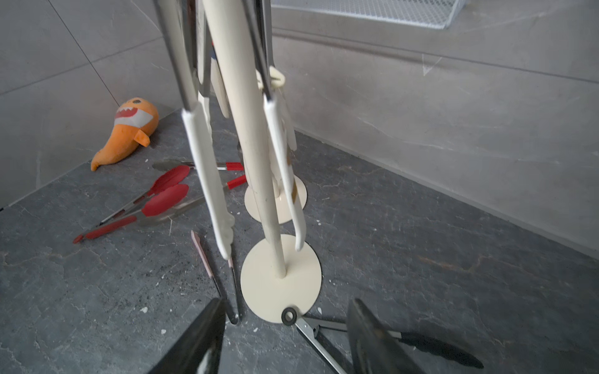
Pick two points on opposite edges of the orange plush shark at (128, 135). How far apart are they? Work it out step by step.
Actual size ≈ 18.1 cm
Edges: (115, 162), (146, 101)
Size in pixels = √((146 − 115)² + (162 − 101)²) = 68 px
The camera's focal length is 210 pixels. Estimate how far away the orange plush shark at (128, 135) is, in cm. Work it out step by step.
Distance from the camera = focal length × actual size / size in pixels = 210 × 18.1 / 68 = 55.9 cm
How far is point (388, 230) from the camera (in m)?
0.40
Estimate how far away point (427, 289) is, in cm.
33.5
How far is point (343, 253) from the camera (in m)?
0.38
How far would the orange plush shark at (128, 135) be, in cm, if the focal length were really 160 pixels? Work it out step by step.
Distance from the camera = focal length × actual size / size in pixels = 160 × 18.1 / 68 = 42.6 cm
